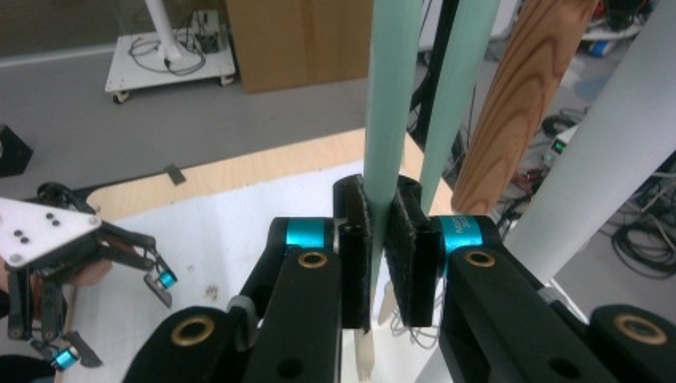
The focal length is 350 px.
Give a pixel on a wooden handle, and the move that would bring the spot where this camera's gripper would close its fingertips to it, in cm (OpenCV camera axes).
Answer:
(522, 104), offset (5.3, -3.5, 0.4)

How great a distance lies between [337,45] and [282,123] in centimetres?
53.1

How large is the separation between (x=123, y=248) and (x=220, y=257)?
17.1 centimetres

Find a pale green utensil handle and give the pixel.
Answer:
(391, 104)

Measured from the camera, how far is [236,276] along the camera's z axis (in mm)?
469

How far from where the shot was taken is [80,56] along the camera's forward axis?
217.5cm

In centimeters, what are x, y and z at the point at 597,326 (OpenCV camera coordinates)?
(4.0, 2.1, 5.4)

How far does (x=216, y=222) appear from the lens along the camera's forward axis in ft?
1.743

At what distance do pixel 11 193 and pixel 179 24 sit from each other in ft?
4.387

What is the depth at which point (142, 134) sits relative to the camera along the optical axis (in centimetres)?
166.1

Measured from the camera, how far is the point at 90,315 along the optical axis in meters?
0.434

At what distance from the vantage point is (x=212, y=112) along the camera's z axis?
1779mm

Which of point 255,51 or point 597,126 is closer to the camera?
point 597,126

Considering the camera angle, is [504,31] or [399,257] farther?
[504,31]

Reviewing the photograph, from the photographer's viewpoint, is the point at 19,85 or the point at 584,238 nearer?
the point at 584,238

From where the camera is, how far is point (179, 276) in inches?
18.48

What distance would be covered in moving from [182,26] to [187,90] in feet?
1.874

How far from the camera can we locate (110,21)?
6.995 ft

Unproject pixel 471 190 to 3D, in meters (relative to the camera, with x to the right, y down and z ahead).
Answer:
(0.057, 0.000, 0.150)
